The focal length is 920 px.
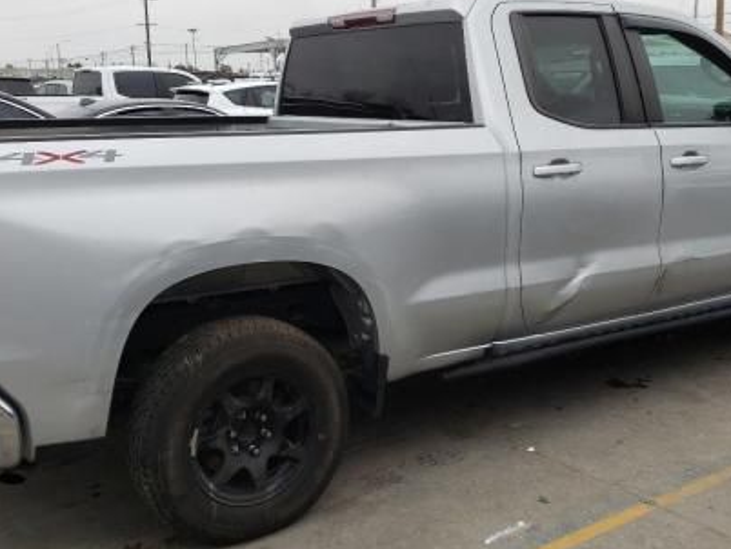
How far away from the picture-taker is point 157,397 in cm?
299

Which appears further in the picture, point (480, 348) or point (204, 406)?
point (480, 348)

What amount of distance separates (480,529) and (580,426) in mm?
1166

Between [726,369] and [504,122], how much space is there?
234 centimetres

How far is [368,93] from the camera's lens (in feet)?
14.2

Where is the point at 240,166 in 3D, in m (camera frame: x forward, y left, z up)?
(3.08, 0.42, 0.36)

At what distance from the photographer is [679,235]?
439cm

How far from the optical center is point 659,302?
4.47m

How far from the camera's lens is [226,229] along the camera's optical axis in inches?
119

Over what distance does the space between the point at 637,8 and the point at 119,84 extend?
13407 millimetres

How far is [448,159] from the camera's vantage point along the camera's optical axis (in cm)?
356

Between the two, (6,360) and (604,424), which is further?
(604,424)

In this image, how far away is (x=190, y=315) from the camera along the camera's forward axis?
3.38 m

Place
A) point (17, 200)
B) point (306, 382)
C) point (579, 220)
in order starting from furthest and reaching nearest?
point (579, 220) > point (306, 382) > point (17, 200)

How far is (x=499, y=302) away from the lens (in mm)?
3791

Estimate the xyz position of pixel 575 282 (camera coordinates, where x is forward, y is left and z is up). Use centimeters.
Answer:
(402, -92, -4)

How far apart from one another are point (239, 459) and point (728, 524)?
181 cm

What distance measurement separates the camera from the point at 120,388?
3301mm

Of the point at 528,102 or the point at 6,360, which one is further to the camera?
the point at 528,102

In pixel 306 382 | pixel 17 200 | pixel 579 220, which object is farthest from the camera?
pixel 579 220

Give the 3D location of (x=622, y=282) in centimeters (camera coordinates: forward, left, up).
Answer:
(420, -117, -4)

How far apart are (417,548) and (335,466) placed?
1.39 ft

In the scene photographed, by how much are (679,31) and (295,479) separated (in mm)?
2921
